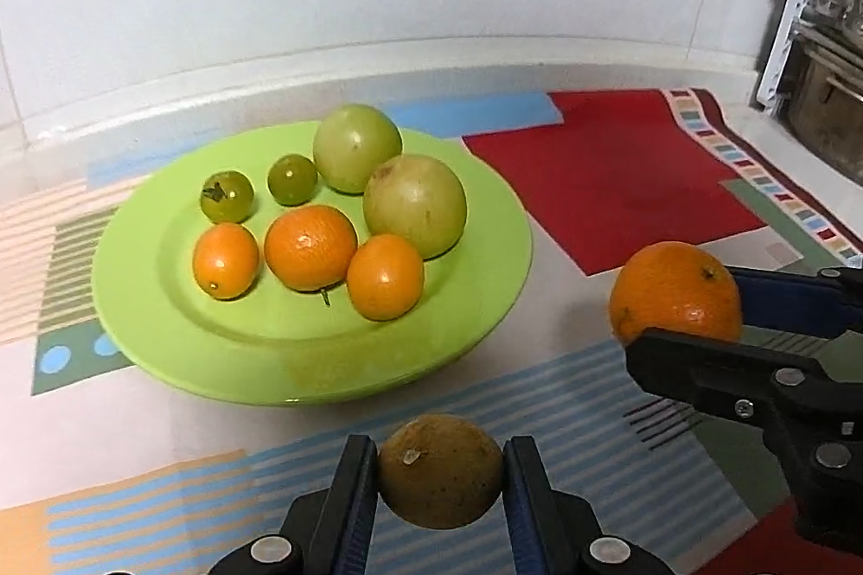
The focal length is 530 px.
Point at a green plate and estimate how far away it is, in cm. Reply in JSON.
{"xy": [265, 347], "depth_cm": 20.6}
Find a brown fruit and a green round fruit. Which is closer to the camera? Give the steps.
Brown fruit: at (437, 468), depth ≈ 10.7 cm
Green round fruit: at (294, 175), depth ≈ 26.8 cm
Depths: 10.7 < 26.8
Closer to the camera: brown fruit
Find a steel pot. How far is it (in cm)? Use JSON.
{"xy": [851, 117], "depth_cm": 39.3}
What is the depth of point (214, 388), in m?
0.179
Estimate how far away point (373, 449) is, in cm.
11.5
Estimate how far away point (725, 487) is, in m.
0.182
